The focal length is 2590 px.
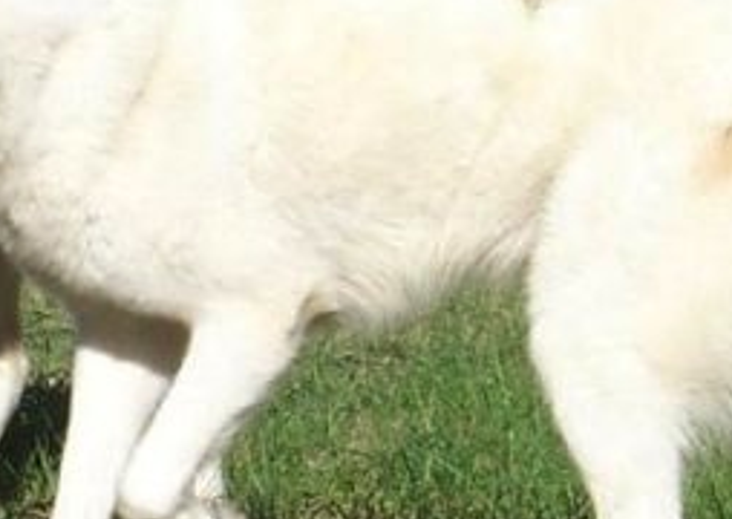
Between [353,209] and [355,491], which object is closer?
[353,209]

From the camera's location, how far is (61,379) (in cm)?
703

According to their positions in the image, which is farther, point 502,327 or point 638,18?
point 502,327

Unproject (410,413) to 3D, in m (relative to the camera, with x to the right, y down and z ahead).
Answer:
(0.11, 0.37, 6.25)

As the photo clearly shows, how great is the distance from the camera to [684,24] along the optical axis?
4305 millimetres

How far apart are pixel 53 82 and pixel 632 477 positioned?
116cm

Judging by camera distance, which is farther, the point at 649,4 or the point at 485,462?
the point at 485,462

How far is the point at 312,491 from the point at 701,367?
1.55 metres

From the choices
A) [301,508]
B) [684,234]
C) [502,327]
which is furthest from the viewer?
[502,327]

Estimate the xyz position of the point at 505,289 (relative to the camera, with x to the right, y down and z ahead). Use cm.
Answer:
(25, 5, 467)

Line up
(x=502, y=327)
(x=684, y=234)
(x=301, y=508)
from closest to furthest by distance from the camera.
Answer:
(x=684, y=234) < (x=301, y=508) < (x=502, y=327)

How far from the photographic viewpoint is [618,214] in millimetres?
4254

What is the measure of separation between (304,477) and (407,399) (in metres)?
0.77

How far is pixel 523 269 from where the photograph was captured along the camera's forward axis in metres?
4.52

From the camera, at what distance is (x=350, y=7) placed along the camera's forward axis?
449 centimetres

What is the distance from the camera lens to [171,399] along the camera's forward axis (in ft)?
14.3

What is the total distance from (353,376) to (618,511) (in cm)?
258

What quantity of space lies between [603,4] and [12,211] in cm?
106

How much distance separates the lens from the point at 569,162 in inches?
171

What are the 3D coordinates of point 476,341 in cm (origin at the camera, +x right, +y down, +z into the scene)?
(31, 23, 718)

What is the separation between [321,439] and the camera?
6023 millimetres

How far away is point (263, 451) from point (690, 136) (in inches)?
75.8

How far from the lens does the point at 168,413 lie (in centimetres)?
436
